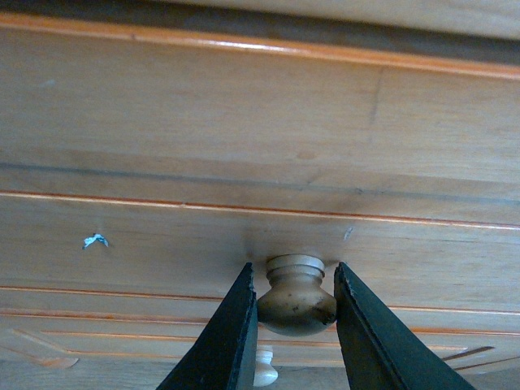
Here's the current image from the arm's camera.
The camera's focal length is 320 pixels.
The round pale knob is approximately 0.018 metres in width.
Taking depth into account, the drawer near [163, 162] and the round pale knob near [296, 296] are 0.049 metres apart.
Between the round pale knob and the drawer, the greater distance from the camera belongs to the round pale knob.
